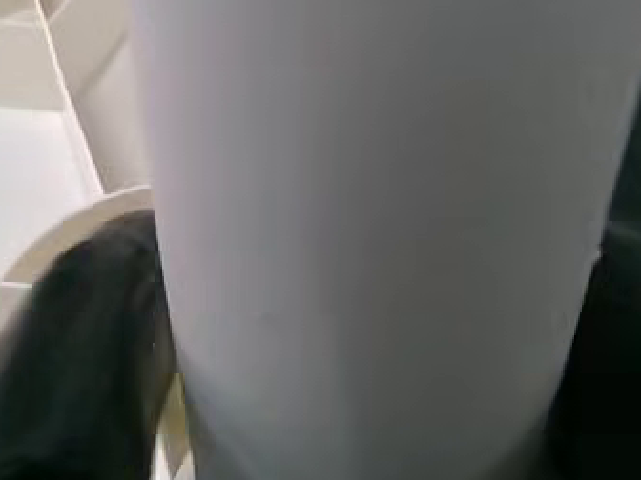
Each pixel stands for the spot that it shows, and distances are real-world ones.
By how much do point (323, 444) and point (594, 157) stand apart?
3.0 centimetres

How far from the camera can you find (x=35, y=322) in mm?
66

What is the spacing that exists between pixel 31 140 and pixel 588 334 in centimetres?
22.3

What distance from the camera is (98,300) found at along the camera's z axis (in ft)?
0.22

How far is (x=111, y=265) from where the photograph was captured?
0.232 feet

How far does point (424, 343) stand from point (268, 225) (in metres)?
0.01

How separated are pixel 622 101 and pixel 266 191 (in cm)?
2.5

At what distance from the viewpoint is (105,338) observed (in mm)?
64

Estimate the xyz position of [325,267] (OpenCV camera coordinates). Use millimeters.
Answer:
(0, 2, 54)

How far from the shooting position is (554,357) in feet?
0.21

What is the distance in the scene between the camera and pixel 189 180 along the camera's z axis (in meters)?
0.06

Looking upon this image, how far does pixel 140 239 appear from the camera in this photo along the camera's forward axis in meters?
0.07

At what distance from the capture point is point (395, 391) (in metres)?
0.06

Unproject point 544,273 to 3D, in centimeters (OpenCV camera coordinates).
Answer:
(1.6, 0.2, 5.6)

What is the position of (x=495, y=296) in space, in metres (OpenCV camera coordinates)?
(0.012, 0.004, 0.055)

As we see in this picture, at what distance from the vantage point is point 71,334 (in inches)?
2.53

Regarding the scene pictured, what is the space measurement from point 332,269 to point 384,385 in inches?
0.40
